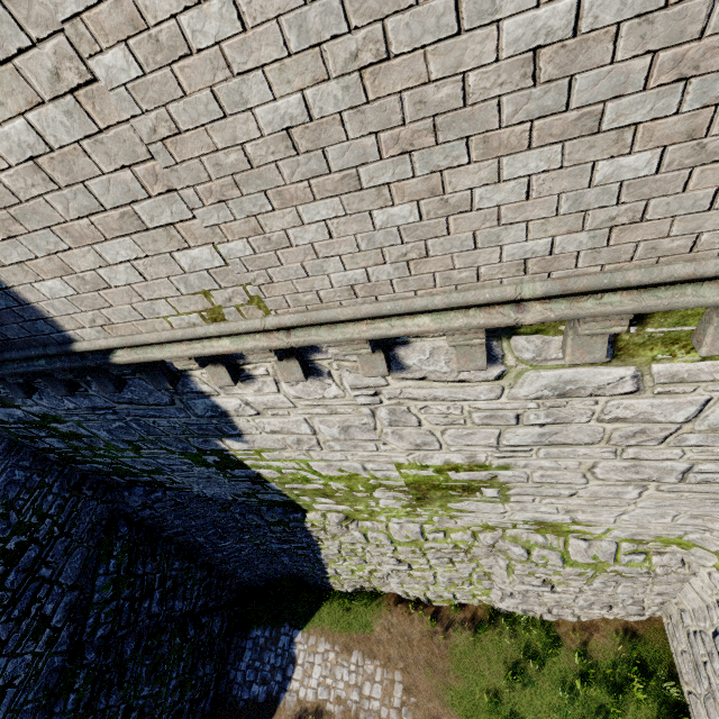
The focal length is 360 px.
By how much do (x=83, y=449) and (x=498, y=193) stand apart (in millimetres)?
10063

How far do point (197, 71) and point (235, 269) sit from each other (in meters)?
1.16

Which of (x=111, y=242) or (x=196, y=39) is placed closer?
(x=196, y=39)

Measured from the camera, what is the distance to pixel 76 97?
1.82m

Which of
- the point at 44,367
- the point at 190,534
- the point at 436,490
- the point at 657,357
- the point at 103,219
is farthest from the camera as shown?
the point at 190,534

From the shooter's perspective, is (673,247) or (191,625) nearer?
(673,247)

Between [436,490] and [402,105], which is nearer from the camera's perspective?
[402,105]

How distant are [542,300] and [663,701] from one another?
44.4ft

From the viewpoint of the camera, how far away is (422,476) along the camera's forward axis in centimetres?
663

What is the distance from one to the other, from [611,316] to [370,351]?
6.18 feet

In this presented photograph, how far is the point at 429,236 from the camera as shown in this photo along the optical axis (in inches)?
85.0

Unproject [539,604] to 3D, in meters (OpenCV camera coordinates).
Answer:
(5.32, 7.24, 10.60)

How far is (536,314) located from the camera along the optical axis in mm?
2619

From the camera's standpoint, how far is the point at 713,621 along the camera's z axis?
7934 mm

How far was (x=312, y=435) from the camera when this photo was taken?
5871 millimetres

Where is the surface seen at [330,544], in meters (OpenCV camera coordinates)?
(-0.86, 5.57, 10.84)

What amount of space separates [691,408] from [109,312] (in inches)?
235

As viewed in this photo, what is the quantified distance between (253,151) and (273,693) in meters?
16.1

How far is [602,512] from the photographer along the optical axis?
677 centimetres

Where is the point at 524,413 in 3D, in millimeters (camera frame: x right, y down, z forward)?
(2044, 677, 4465)

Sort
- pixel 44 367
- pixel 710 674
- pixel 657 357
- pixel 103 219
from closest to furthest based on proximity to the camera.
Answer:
1. pixel 103 219
2. pixel 657 357
3. pixel 44 367
4. pixel 710 674

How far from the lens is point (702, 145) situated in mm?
1607

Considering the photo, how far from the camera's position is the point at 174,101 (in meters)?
1.78
